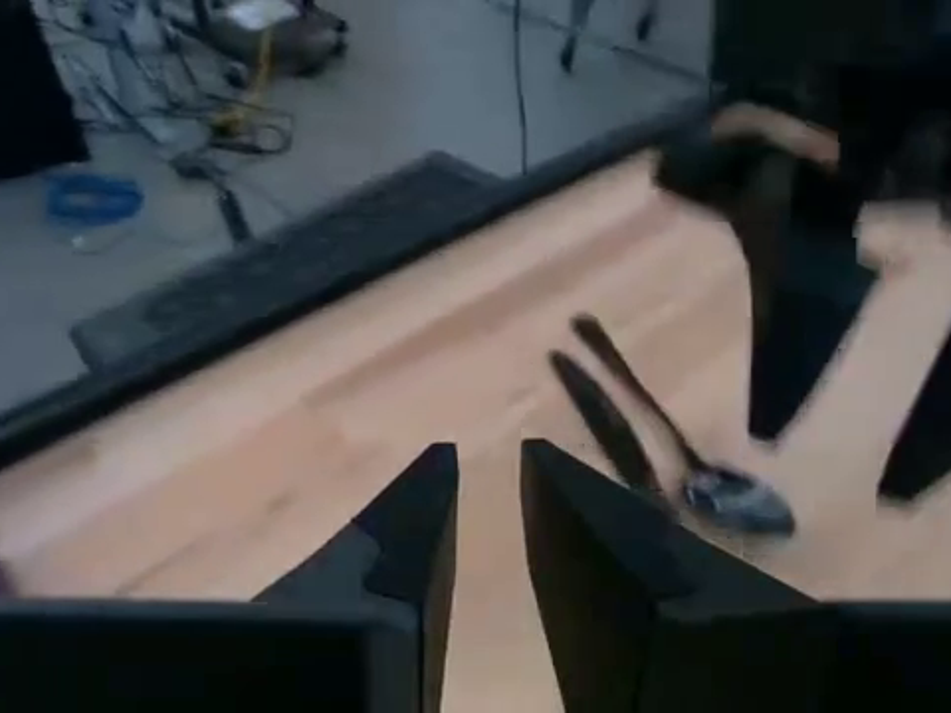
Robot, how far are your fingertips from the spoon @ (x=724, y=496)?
~243 mm
